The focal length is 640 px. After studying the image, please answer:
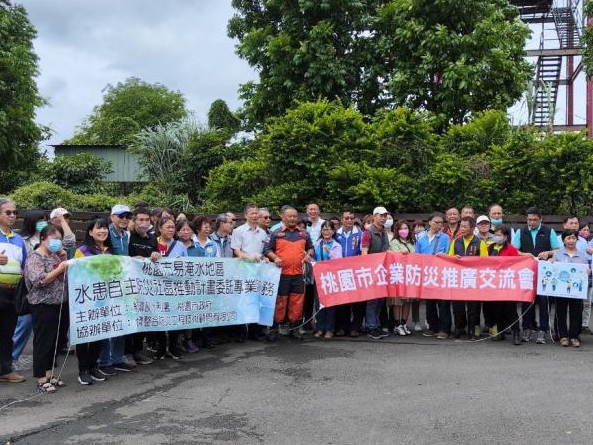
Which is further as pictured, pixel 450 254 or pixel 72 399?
pixel 450 254

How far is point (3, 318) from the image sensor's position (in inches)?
259

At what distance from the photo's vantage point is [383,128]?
14169 mm

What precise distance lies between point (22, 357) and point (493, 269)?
21.0ft

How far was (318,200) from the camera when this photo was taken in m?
14.3

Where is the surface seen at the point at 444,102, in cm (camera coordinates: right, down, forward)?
(406, -329, 1744)

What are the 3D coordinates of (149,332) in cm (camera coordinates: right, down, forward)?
(-175, 131, 782)

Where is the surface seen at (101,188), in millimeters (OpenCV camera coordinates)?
(-7189, -1262, 24320)

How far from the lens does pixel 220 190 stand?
16.0m

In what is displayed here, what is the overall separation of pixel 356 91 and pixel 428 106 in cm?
277

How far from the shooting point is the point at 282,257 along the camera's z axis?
9247 millimetres

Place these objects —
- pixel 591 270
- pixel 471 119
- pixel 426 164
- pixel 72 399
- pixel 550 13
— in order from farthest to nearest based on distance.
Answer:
pixel 550 13, pixel 471 119, pixel 426 164, pixel 591 270, pixel 72 399

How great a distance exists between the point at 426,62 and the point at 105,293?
13034mm

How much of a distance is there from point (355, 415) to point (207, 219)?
4.21 meters

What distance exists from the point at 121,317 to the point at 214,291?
167cm

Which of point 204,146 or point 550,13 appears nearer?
point 204,146

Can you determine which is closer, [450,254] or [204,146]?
[450,254]

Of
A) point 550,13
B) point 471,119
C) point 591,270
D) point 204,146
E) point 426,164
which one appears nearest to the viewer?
point 591,270

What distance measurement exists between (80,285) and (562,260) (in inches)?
254

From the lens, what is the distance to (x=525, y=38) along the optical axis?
1911 cm

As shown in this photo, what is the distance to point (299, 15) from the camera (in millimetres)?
20403

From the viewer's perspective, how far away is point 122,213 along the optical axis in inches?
311

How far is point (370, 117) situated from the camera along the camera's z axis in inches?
729
